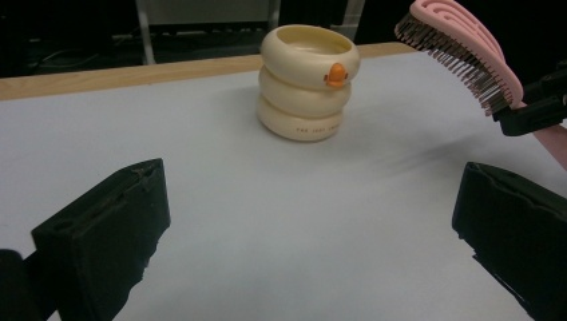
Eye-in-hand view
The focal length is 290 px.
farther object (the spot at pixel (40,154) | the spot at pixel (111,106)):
the spot at pixel (111,106)
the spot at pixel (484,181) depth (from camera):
7.7 cm
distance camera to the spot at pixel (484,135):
39.3 cm
